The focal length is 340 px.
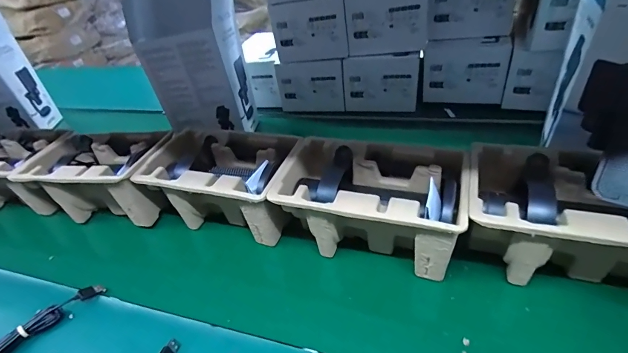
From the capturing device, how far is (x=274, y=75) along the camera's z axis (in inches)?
30.26

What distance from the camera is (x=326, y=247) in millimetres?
439

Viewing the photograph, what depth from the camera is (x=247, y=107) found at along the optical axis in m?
0.716

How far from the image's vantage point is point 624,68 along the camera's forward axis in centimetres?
40.8

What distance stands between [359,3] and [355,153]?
1.131 ft

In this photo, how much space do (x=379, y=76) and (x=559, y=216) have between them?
0.442m

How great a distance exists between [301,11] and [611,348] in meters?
0.671

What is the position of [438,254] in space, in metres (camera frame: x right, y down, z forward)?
(0.139, 0.088, 0.379)

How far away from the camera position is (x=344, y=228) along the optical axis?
45.6 cm

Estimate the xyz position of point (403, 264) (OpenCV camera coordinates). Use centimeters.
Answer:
(12.1, 11.9, 45.8)

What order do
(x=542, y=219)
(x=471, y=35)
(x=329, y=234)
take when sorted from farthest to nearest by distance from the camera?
(x=471, y=35) > (x=329, y=234) > (x=542, y=219)

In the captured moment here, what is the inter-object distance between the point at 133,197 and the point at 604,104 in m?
0.656

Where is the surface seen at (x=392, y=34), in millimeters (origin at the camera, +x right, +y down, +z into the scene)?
(151, -274, 659)

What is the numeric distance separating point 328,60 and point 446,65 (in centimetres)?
24.1

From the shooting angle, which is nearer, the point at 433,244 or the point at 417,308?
the point at 433,244

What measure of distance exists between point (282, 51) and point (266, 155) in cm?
31.9

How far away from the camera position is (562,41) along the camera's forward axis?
0.552 meters

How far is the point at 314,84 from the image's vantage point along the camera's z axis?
740 mm

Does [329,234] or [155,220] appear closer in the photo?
[329,234]

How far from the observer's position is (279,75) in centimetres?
74.5

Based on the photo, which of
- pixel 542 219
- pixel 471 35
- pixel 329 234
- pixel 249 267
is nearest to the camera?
pixel 542 219

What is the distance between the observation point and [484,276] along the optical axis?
16.01 inches
